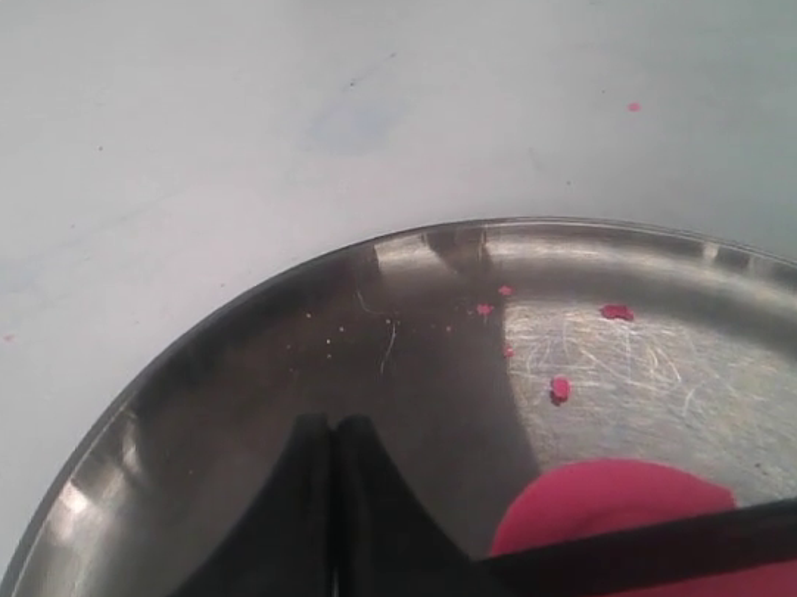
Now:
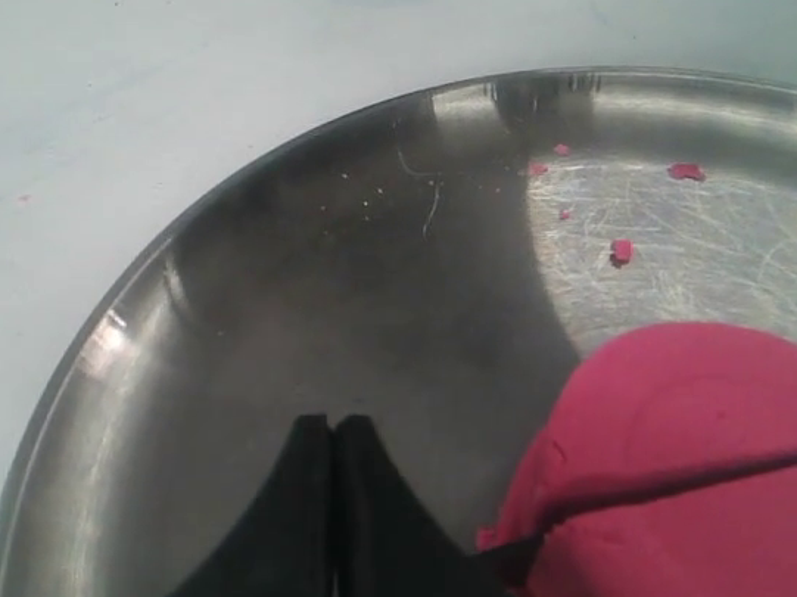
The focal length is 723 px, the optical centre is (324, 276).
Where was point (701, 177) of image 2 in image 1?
[631, 318]
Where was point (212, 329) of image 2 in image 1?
[182, 468]
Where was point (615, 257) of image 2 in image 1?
[554, 394]
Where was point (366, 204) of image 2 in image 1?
[328, 342]
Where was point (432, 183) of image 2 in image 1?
[388, 322]
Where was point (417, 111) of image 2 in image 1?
[374, 255]
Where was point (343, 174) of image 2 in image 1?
[307, 315]
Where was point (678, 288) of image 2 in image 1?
[611, 424]
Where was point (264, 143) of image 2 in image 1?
[235, 282]
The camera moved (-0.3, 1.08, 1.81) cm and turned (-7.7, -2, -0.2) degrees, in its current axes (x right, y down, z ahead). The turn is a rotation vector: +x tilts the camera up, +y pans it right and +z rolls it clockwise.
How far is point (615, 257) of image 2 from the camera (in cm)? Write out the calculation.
In image 1: (554, 394)
Lens distortion: small
Corrected for the turn = (554, 394) rotated by (7.7, 2, 0.2) degrees = (579, 297)
Disparity in y = 297 − 257 = 40 px
Pixels from centre = 297 − 276 = 21 px
Depth = (focal length × move down − pixels from centre × move ahead) ÷ disparity = (723 × 1.08 − 21 × 1.81) ÷ 40 = (780.84 − 38.01) ÷ 40 = 742.83 ÷ 40 = 18.6 cm
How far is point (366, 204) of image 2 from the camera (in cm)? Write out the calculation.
In image 1: (328, 342)
Lens distortion: small
Corrected for the turn = (328, 342) rotated by (7.7, 2, 0.2) degrees = (353, 245)
Disparity in y = 245 − 204 = 41 px
Pixels from centre = 245 − 276 = -31 px
Depth = (focal length × move down − pixels from centre × move ahead) ÷ disparity = (723 × 1.08 − (-31) × 1.81) ÷ 41 = (780.84 − (-56.11)) ÷ 41 = 836.95 ÷ 41 = 20.4 cm
